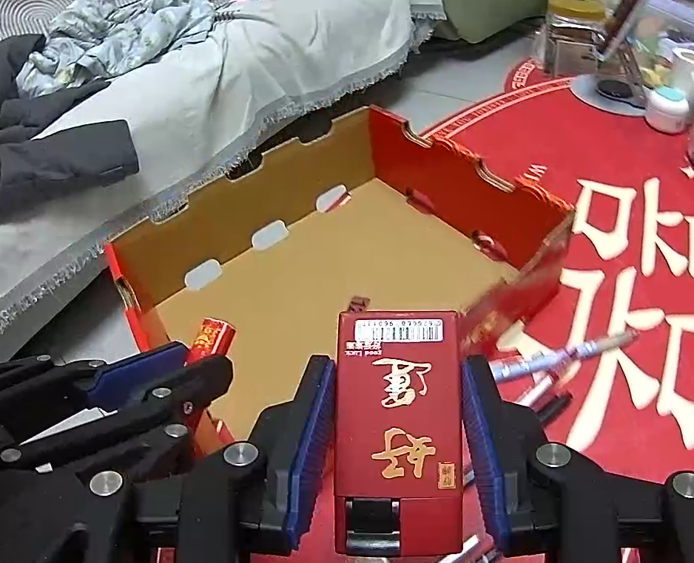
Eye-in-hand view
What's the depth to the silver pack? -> I don't see any silver pack in this image.
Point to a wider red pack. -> (397, 422)
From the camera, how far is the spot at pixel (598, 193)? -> roughly 0.431 metres
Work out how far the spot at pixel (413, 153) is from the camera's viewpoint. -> roughly 0.418 metres
